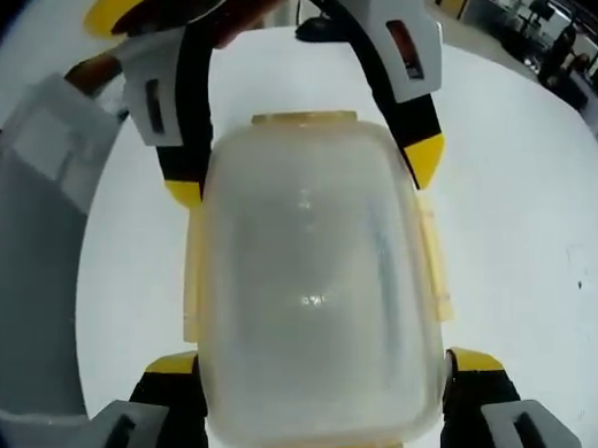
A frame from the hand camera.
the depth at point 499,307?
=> About 5.9 in
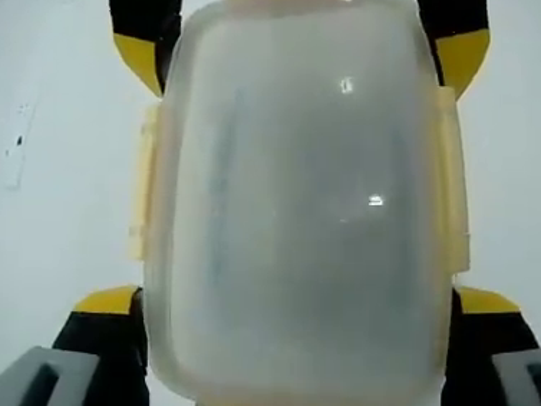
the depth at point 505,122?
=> About 5.6 in
